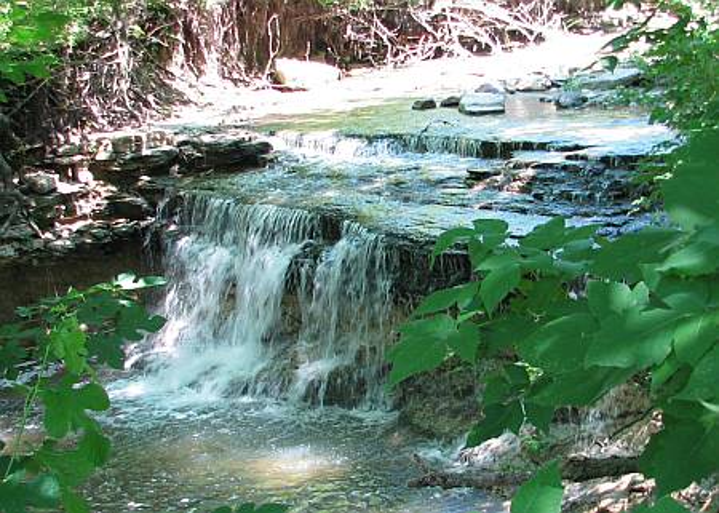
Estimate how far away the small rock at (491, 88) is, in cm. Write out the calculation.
Opposite edges: (474, 89), (505, 91)
True size ≈ 39.9 cm
Size in pixels = √((505 - 474)² + (91 - 89)²) = 31 px
Focal length ≈ 920 px
Distance from the camera = focal length · true size / size in pixels = 920 · 39.9 / 31 = 1184.1 cm
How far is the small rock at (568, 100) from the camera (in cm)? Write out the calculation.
Opposite edges: (553, 101), (586, 97)
True size ≈ 38.6 cm
Size in pixels = √((586 - 553)² + (101 - 97)²) = 33 px
Distance from the camera = focal length · true size / size in pixels = 920 · 38.6 / 33 = 1076.1 cm
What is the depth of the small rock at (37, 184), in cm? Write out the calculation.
Opposite edges: (21, 181), (58, 181)
True size ≈ 33.1 cm
Size in pixels = 58 - 21 = 37 px
Distance from the camera = focal length · true size / size in pixels = 920 · 33.1 / 37 = 823.0 cm
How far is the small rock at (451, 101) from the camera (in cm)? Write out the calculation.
Opposite edges: (440, 101), (459, 101)
True size ≈ 24.1 cm
Size in pixels = 459 - 440 = 19 px
Distance from the camera = focal length · true size / size in pixels = 920 · 24.1 / 19 = 1166.9 cm
